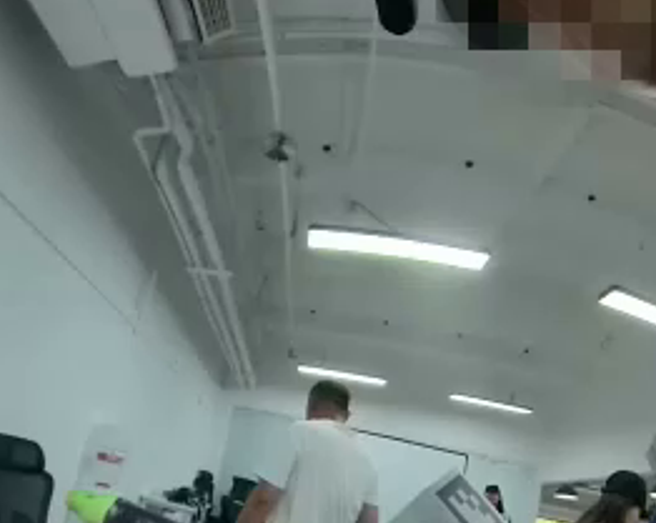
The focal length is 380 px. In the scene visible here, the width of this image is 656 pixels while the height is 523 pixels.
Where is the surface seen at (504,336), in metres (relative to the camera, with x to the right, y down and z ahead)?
(1.983, 0.710, 4.439)

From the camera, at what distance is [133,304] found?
7.672ft

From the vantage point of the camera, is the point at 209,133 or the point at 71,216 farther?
the point at 209,133

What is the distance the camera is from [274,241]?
3.79 metres

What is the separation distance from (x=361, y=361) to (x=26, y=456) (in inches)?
178.39

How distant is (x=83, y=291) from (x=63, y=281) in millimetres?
181

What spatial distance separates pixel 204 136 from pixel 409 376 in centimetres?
422.6

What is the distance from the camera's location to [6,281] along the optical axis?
1.26 m

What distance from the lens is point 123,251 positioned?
223.7 centimetres

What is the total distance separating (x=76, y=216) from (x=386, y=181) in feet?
7.25

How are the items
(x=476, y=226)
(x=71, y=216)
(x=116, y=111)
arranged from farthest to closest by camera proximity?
(x=476, y=226) > (x=116, y=111) > (x=71, y=216)

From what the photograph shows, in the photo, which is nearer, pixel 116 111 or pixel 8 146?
pixel 8 146

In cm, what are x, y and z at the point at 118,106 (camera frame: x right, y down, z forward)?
(-119.2, -107.2, 224.2)

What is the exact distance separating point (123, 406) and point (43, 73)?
2.06 metres

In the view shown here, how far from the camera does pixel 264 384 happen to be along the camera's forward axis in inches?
186.17

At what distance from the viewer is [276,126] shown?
2.06 m

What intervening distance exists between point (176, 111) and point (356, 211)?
1.80 m

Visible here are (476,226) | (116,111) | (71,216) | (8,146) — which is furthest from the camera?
(476,226)

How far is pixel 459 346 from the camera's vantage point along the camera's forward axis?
4743 mm

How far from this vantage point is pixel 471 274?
3748 mm

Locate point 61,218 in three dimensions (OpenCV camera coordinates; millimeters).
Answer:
(-1289, -313, 1674)

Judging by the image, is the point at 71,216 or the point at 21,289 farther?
the point at 71,216

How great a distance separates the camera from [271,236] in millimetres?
3724
